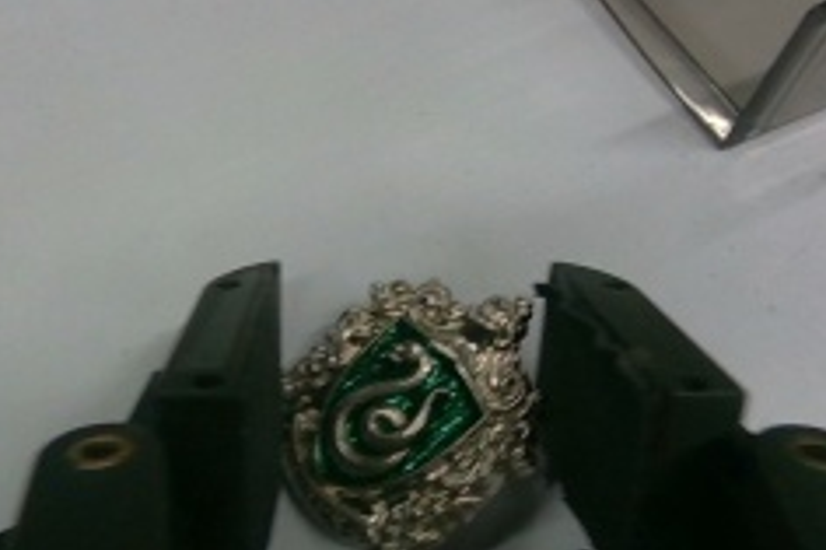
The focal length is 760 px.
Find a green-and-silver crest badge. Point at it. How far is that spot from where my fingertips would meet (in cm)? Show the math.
Where the fingertips would meet: at (408, 352), depth: about 11.4 cm
Green-and-silver crest badge: at (407, 394), depth: about 10.3 cm
Forward = object depth - fingertip depth = 10.3 - 11.4 = -1.1 cm
Right of the fingertips: about -0.1 cm
Down from the fingertips: about 0.5 cm
Total distance = sqrt(forward^2 + right^2 + down^2) = sqrt((-1.1)^2 + (-0.1)^2 + 0.5^2) = 1.2 cm
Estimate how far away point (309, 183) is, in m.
0.133
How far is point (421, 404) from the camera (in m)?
0.102
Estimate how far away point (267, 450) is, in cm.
8.4
